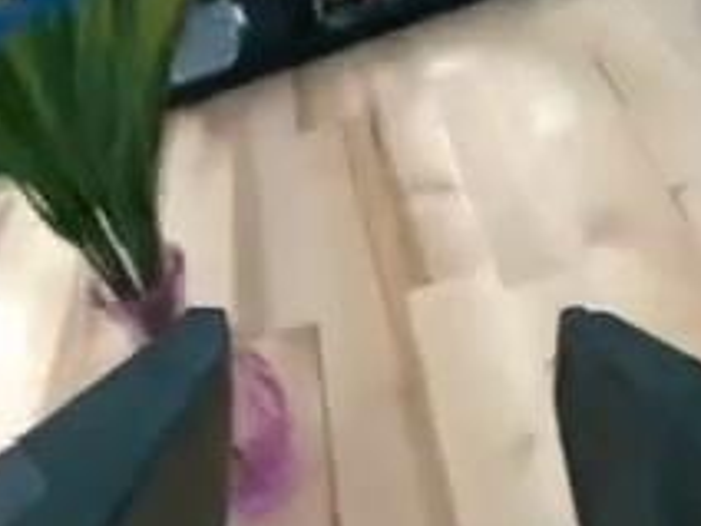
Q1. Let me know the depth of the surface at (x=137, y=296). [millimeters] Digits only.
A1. 379

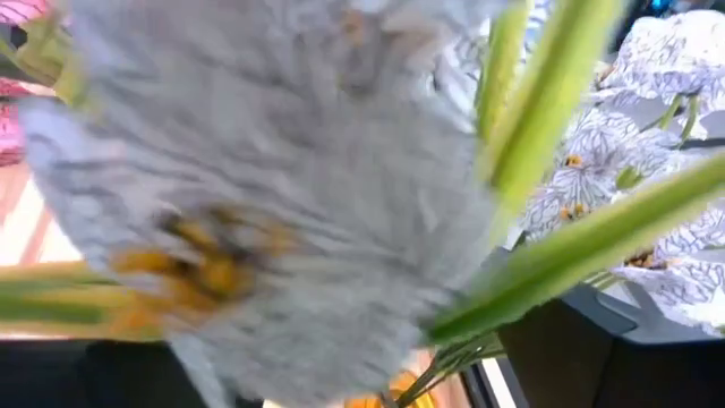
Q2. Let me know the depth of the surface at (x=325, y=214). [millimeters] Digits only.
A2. 61

